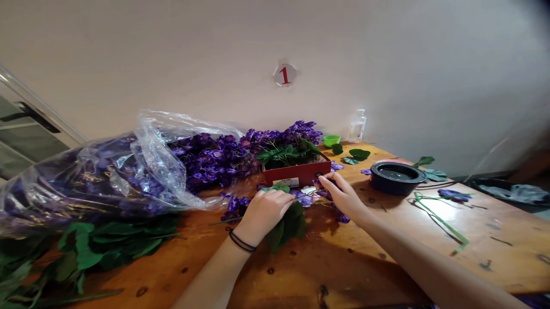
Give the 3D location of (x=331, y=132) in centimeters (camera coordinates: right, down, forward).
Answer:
(32.1, -17.2, 76.3)

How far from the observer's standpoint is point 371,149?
2.176 feet

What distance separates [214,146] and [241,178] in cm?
23.9

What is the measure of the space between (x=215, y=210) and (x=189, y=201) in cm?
8.2

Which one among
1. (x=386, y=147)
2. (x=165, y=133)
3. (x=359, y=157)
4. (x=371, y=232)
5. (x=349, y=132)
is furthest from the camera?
(x=386, y=147)

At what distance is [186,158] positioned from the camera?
1.818 feet

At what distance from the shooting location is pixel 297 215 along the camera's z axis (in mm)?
288

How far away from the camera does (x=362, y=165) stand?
1.742 ft

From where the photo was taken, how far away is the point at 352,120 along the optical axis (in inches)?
27.41

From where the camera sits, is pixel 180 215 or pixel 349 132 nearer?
pixel 180 215

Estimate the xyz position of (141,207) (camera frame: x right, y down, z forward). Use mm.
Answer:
(-330, 173, 333)

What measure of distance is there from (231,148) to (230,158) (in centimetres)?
7.2

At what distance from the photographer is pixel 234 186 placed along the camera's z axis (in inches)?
18.87

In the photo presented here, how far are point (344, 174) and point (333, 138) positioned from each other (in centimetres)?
29.2

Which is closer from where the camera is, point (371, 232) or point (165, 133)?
point (371, 232)

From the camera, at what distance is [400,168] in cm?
38.4

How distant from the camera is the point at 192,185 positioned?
1.392 ft

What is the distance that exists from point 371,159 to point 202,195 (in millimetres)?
694

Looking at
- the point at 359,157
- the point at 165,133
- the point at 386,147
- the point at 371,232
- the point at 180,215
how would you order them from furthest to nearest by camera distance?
1. the point at 386,147
2. the point at 359,157
3. the point at 165,133
4. the point at 180,215
5. the point at 371,232

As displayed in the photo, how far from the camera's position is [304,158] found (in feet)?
1.658

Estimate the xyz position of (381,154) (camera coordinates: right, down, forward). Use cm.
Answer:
(47.6, -0.5, 59.6)

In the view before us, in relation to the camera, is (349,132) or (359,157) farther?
(349,132)

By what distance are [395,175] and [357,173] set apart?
0.371ft
